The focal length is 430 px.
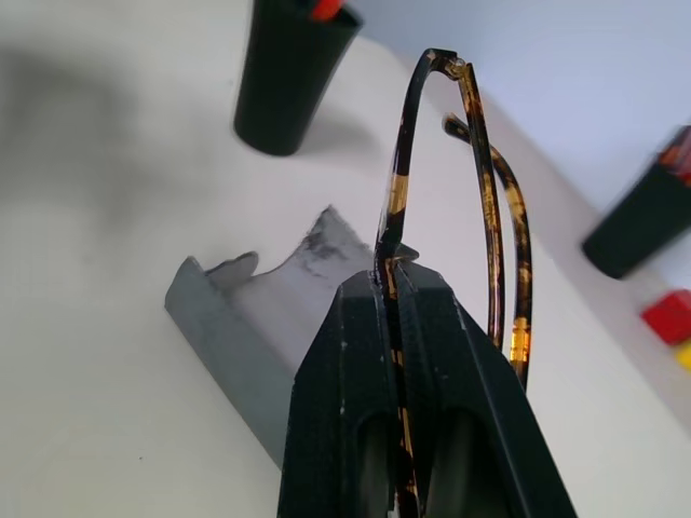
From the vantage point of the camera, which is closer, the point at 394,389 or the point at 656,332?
the point at 394,389

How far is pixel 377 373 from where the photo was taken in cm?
6.2

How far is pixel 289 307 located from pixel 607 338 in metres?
0.296

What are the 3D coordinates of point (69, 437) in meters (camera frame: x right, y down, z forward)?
(-0.105, 0.068, 0.160)

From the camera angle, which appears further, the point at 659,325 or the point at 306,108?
the point at 659,325

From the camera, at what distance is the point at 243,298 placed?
0.233 m

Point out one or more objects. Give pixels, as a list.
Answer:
- glasses [490, 217]
- case [248, 314]

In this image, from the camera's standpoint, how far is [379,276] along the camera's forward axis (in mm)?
86

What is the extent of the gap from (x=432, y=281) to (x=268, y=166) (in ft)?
0.932

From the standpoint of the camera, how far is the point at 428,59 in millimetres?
111

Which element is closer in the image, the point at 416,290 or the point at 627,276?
the point at 416,290

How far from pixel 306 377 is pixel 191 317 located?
15.6cm

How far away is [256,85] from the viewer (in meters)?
0.309

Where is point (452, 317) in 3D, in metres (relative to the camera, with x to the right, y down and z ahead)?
(0.018, 0.010, 0.070)

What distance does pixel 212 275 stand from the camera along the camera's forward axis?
0.206m

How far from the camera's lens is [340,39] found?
285mm

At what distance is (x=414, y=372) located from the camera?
65mm

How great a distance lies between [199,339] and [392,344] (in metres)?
0.153
